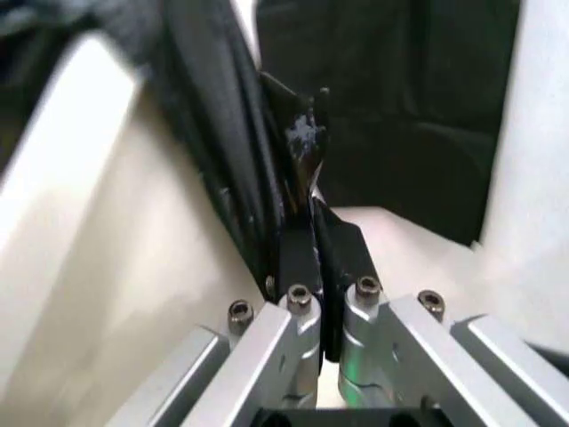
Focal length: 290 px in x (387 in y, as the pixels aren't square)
Using depth, how far is the spot at (x=408, y=88) from the spot at (x=364, y=131)?
Around 7.0 cm, point to point.
Using depth, how far is the spot at (x=263, y=36) from the spot at (x=426, y=258)?
Around 35.8 cm, point to point.
Using depth, how far is the spot at (x=339, y=123) from the spot at (x=500, y=290)?
Around 31.1 cm, point to point.
Give me the depth of the spot at (x=263, y=36).
About 39.2 cm.
Is the spot at (x=369, y=154) nearer to the camera than the spot at (x=408, y=88), or the other way round?
Looks like the spot at (x=408, y=88).
Compute the depth of the spot at (x=500, y=290) in camera coordinates.
Maybe 43.3 cm.
